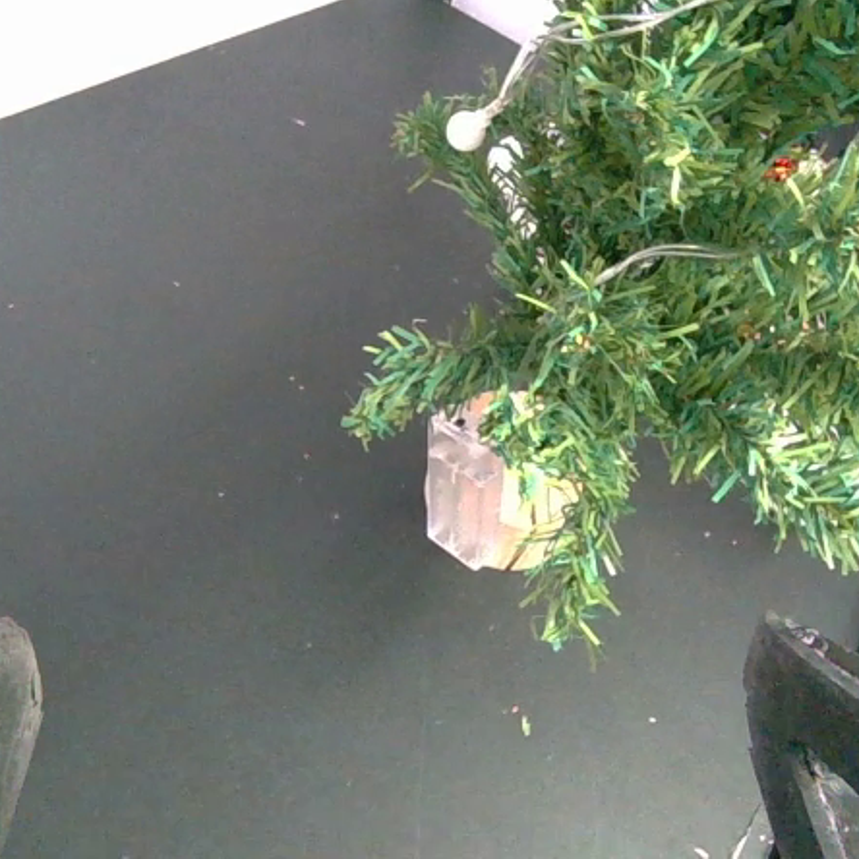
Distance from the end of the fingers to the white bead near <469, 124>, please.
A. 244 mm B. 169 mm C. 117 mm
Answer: A. 244 mm
